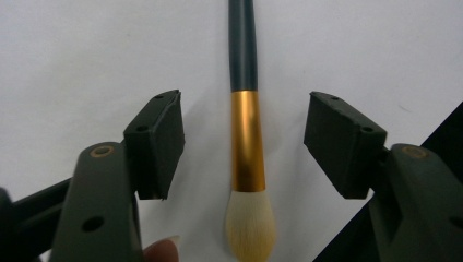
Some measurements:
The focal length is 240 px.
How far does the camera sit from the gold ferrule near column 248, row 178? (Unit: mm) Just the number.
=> 114
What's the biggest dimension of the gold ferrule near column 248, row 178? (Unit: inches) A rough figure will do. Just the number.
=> 2
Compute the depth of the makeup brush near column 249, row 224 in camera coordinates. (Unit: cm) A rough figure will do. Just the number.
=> 11
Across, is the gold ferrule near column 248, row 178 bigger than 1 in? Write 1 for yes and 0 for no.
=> 0
